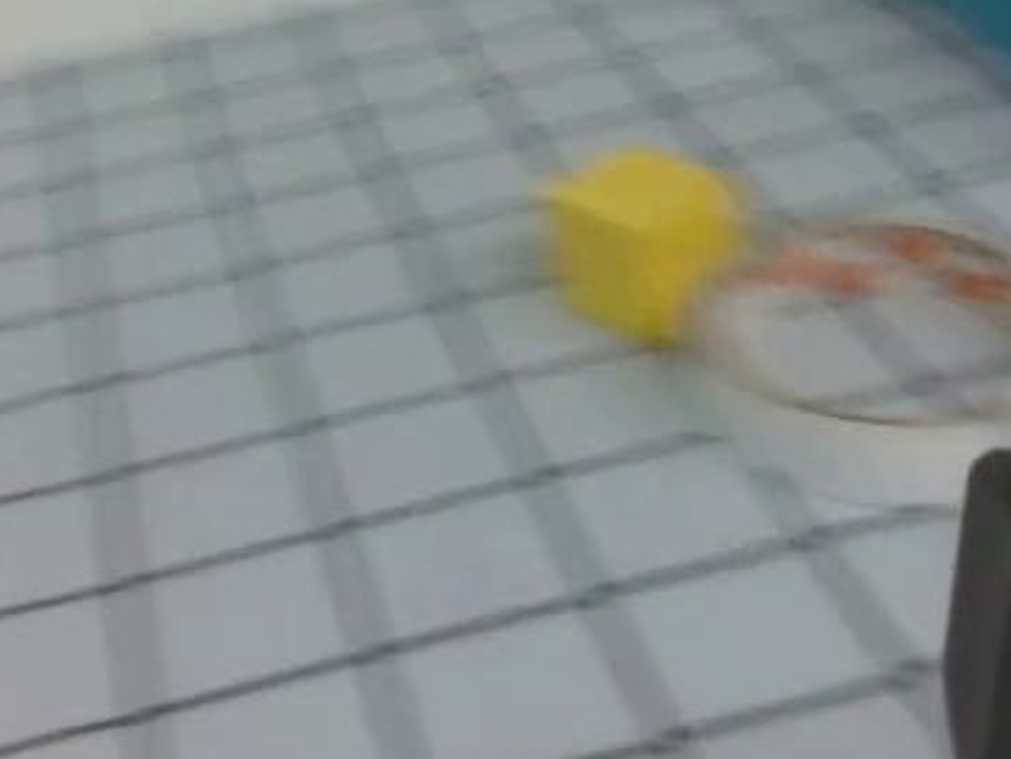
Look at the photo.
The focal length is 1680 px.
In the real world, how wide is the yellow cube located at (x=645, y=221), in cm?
4.3 centimeters
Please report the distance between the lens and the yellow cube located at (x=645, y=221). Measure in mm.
That's 413 millimeters.
